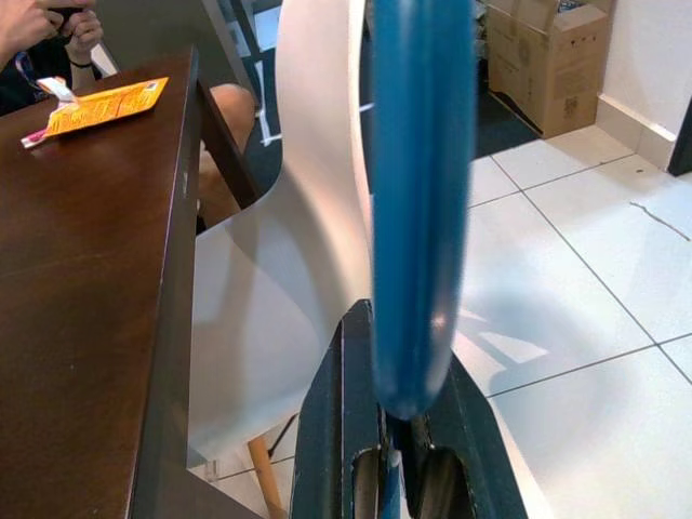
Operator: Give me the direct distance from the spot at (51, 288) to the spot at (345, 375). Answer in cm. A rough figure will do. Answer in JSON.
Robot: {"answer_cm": 31}
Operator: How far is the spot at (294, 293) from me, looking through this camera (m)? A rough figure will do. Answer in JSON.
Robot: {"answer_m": 0.63}
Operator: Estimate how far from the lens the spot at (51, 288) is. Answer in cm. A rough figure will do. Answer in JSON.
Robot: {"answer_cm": 31}
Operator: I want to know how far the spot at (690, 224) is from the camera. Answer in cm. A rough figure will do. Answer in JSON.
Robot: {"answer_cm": 103}
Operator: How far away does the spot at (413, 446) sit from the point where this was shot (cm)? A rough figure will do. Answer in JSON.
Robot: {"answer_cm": 7}
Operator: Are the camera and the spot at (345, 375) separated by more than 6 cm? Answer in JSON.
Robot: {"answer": true}
